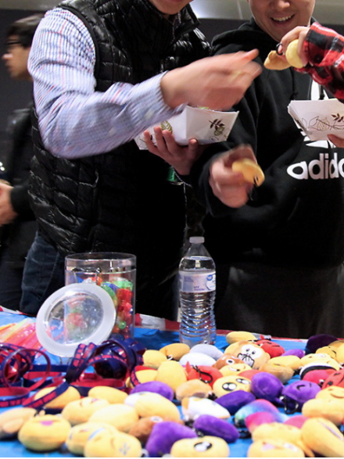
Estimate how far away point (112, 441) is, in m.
0.719
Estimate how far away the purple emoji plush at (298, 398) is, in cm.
89.5
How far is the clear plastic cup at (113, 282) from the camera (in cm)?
122.2
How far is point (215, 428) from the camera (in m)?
0.779
